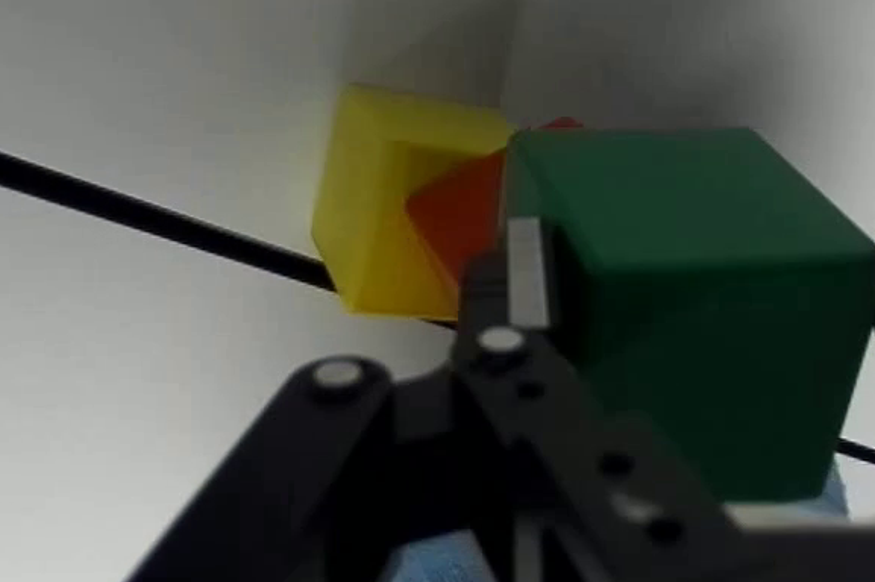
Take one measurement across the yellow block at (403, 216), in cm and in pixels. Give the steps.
Real size ≈ 6.3 cm
Opposite edges: (383, 312), (428, 99)
Size in pixels = √((428 - 383)² + (312 - 99)²) = 218 px
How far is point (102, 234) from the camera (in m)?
0.295
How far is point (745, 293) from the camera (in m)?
0.156
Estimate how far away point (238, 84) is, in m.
0.293
